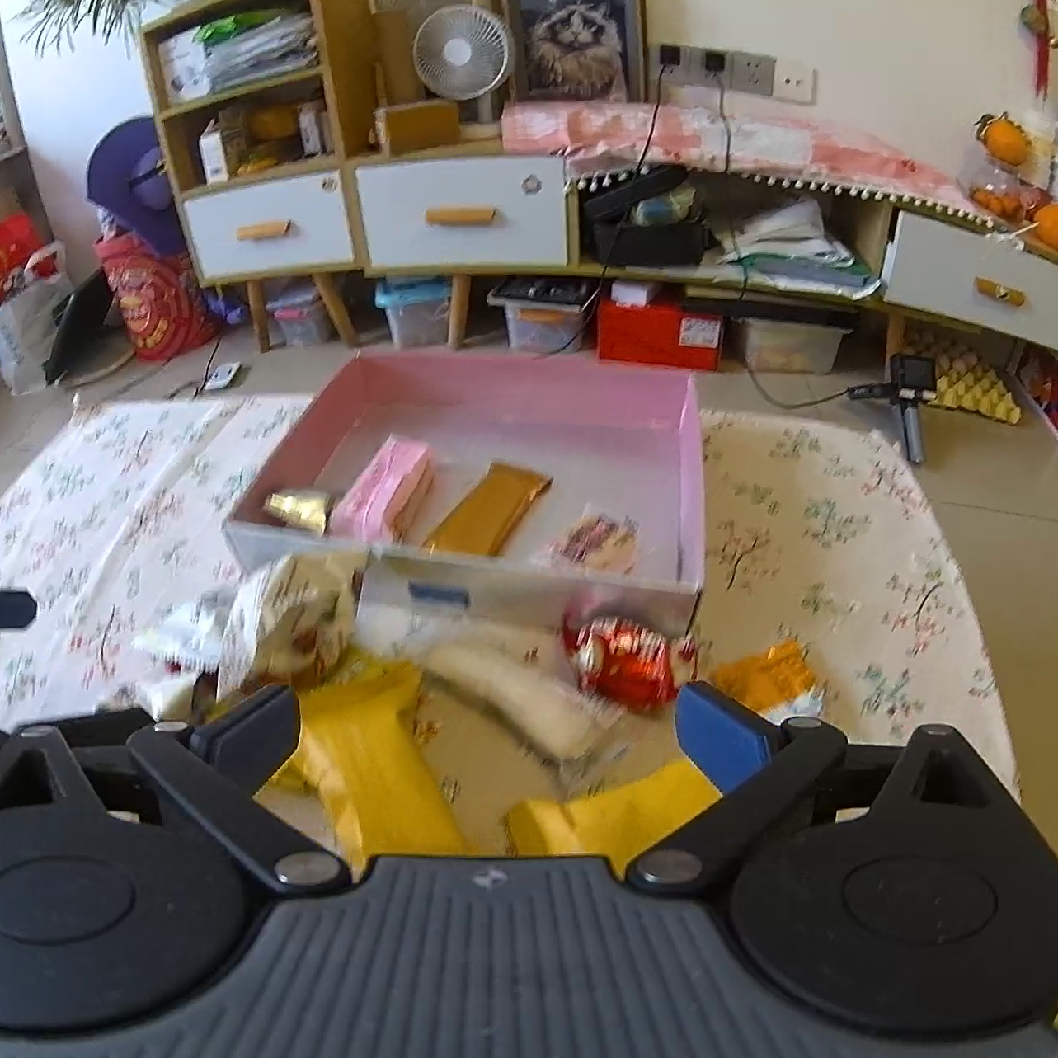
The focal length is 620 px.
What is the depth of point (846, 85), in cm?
78.7
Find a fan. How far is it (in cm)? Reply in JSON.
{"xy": [462, 43], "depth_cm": 80.1}
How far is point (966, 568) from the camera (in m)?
0.708
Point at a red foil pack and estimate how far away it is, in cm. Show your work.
Pixel: (623, 661)
Edge pixels: (616, 701), (637, 624)
Apparent span = √((637 - 616)² + (701 - 624)²) = 80 px
Actual span ≈ 3.6 cm
Distance = focal length × actual span / apparent span = 620 × 3.6 / 80 = 27.9 cm
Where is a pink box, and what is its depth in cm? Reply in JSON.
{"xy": [613, 434], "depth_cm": 42.2}
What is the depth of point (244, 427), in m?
0.478
